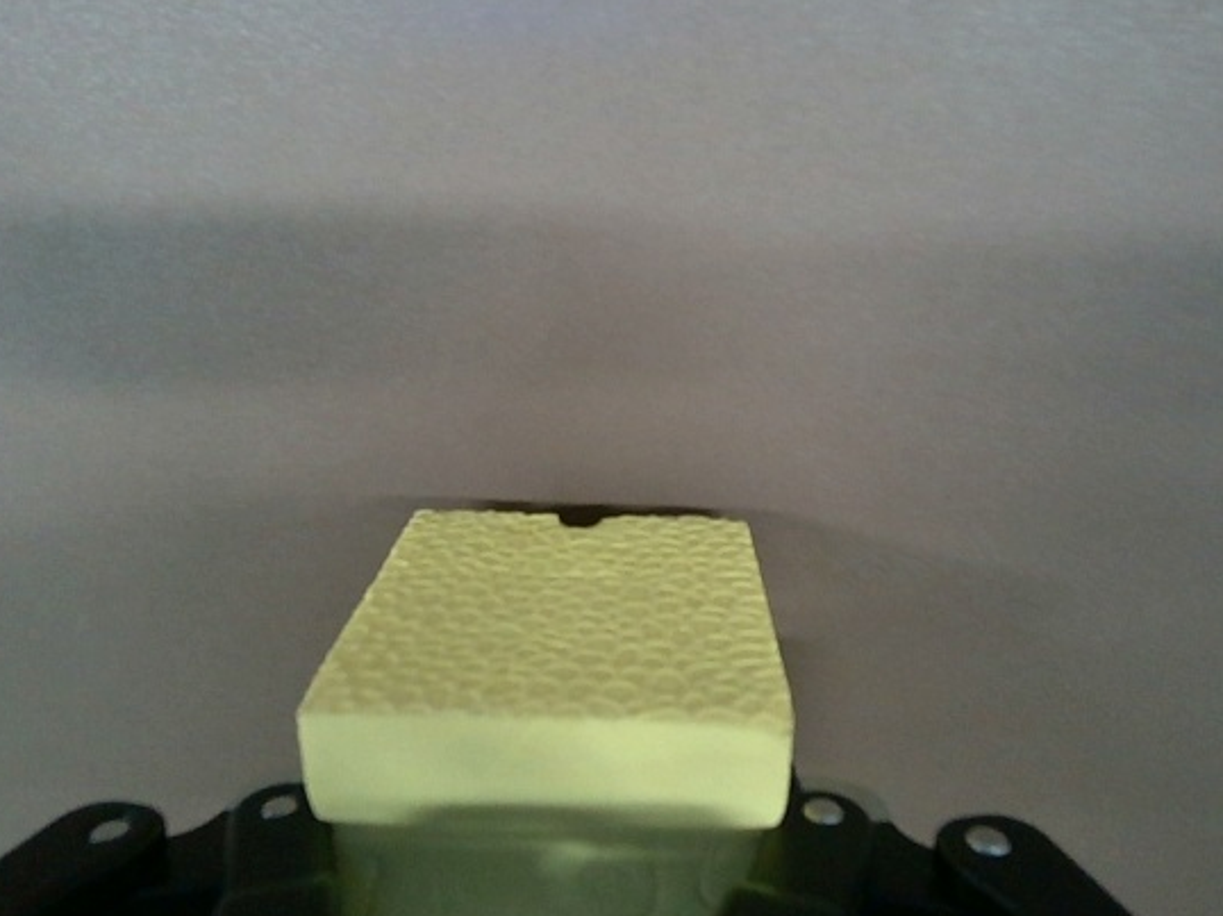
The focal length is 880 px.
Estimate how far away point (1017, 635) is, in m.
0.168
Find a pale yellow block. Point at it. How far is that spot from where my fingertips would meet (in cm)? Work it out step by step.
Where the fingertips would meet: at (574, 756), depth ~ 16.4 cm
Pale yellow block: at (528, 669), depth ~ 11.7 cm
Forward = object depth - fingertip depth = 11.7 - 16.4 = -4.7 cm
Right of the fingertips ~ -0.3 cm
Down from the fingertips ~ -3.0 cm
Total distance = sqrt(forward**2 + right**2 + down**2) = sqrt((-4.7)**2 + (-0.3)**2 + (-3.0)**2) = 5.6 cm
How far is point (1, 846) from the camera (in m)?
0.205
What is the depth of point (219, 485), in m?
0.170
